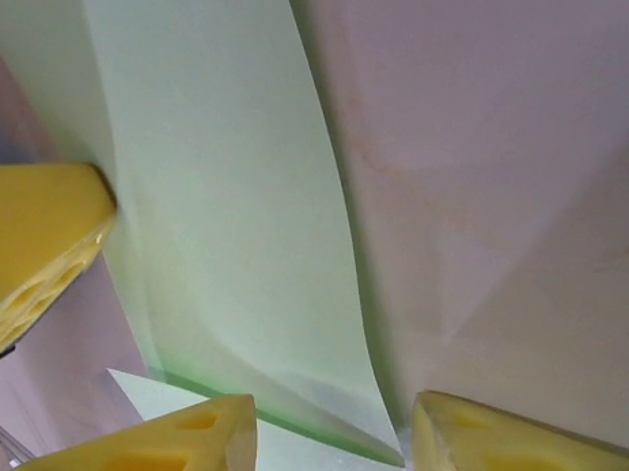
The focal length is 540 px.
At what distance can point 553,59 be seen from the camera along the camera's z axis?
54mm

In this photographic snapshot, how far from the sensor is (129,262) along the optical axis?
14.7 centimetres

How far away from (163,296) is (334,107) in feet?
0.284

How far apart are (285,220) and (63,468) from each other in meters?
0.050

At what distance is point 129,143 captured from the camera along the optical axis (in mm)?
118

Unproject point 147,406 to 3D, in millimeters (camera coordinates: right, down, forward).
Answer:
(-60, 62, 195)

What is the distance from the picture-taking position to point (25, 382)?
0.339 m

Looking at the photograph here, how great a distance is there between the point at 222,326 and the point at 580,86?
97 mm

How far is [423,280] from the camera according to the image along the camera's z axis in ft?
0.261

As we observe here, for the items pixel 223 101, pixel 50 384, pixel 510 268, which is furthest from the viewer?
pixel 50 384

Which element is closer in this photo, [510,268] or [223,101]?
[510,268]

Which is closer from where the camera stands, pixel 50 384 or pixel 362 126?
pixel 362 126

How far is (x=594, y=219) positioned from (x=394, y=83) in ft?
0.095

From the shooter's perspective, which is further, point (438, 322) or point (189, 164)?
point (189, 164)

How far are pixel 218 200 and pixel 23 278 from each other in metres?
0.047

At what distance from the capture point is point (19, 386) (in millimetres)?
362

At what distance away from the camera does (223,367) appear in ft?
0.453

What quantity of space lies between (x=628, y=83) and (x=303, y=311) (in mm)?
69

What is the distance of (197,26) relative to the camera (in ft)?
0.284

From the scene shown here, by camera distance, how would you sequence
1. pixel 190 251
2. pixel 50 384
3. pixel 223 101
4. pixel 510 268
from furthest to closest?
pixel 50 384, pixel 190 251, pixel 223 101, pixel 510 268

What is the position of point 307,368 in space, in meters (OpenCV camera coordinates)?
(-0.001, 0.028, 0.112)

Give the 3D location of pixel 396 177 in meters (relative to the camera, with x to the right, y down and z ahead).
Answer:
(0.011, -0.008, 0.074)

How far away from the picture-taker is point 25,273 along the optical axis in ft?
0.379
